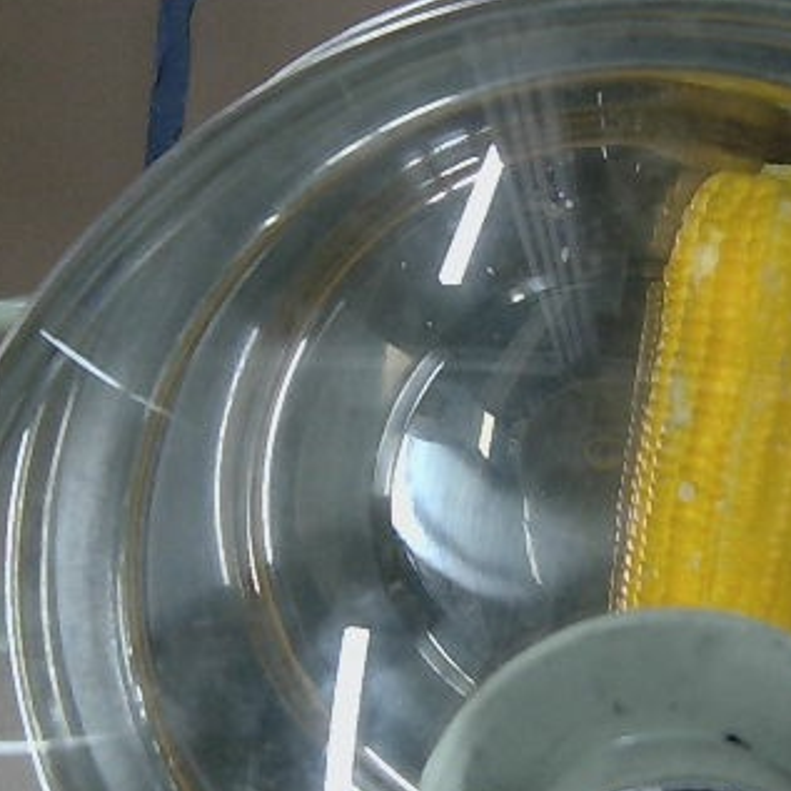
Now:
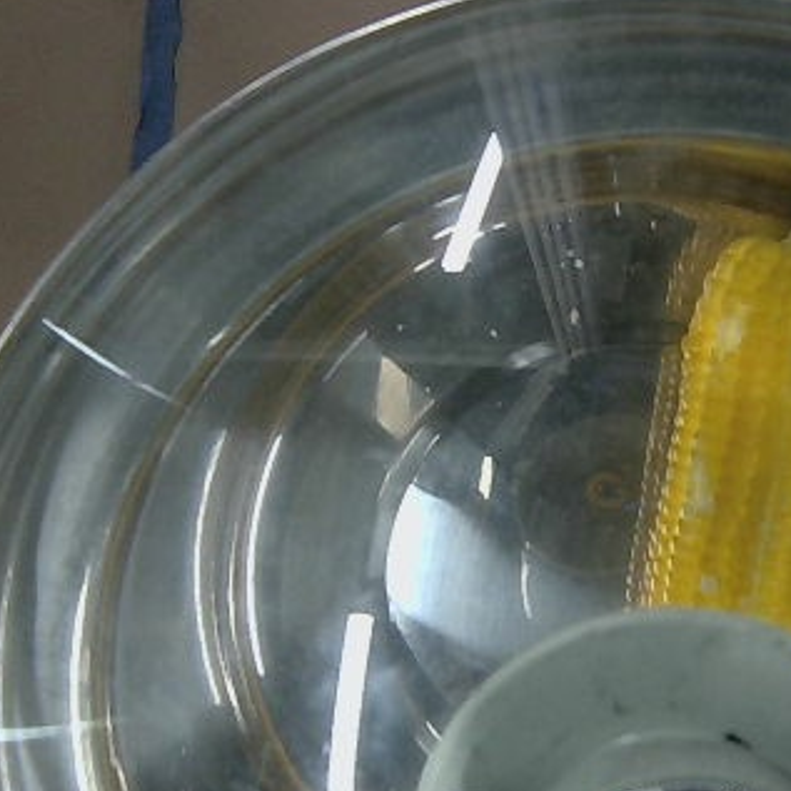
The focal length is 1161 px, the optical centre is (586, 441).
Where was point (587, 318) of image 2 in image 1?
[577, 255]
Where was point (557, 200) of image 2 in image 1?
[546, 144]
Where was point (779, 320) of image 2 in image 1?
[750, 245]
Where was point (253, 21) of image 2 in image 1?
out of view
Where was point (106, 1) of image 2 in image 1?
out of view
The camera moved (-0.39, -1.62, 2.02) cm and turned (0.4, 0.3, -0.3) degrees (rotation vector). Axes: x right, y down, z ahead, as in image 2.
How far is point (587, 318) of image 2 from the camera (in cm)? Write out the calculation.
Match in image 1: (577, 255)
Lens distortion: small
With the camera's turn undone = (577, 255) rotated by (-0.4, -0.3, 0.3) degrees = (572, 263)
Shift in y = 263 - 318 = -55 px
Pixels from centre = 263 - 441 = -178 px
Depth = (focal length * move down - pixels from centre * move ahead) / shift = (1161 * (-1.62) - (-178) * 2.02) / (-55) = (-1880.82 - (-359.56)) / (-55) = -1521.26 / (-55) = 27.7 cm
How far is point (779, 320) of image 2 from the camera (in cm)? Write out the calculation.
Match in image 1: (750, 245)
Lens distortion: small
With the camera's turn undone = (750, 245) rotated by (-0.4, -0.3, 0.3) degrees = (745, 254)
Shift in y = 254 - 320 = -66 px
Pixels from centre = 254 - 441 = -187 px
Depth = (focal length * move down - pixels from centre * move ahead) / shift = (1161 * (-1.62) - (-187) * 2.02) / (-66) = (-1880.82 - (-377.74)) / (-66) = -1503.08 / (-66) = 22.8 cm
